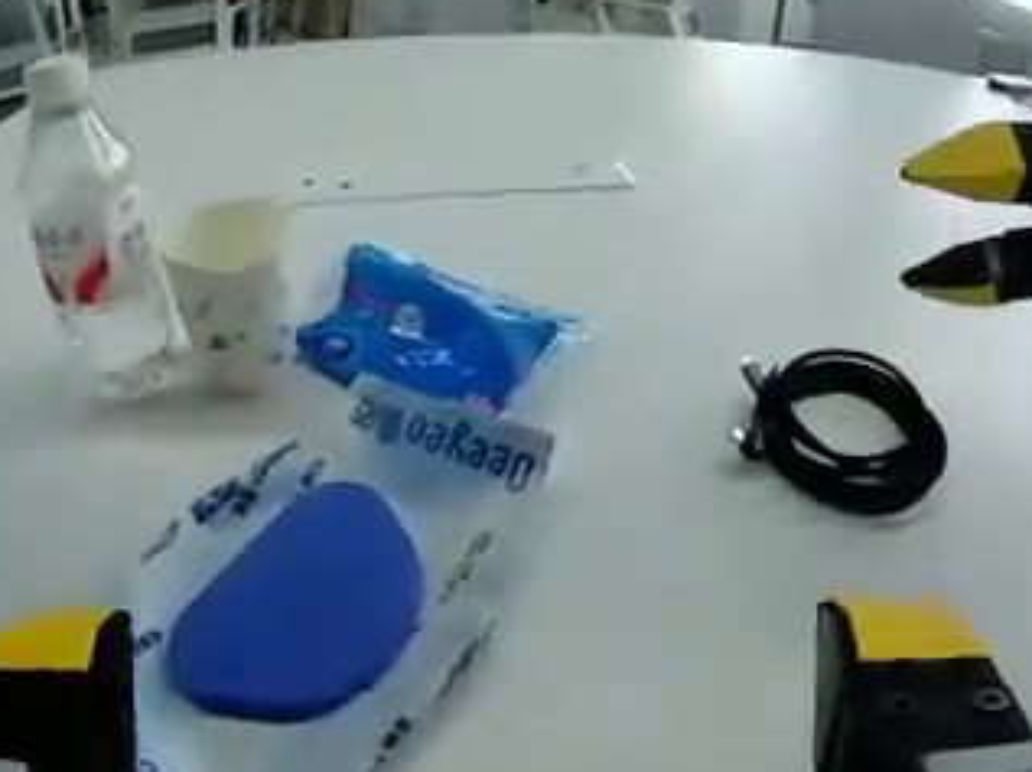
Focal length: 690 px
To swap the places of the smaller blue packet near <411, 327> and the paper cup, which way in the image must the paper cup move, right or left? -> right
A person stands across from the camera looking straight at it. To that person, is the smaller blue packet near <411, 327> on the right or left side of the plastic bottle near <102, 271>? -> left
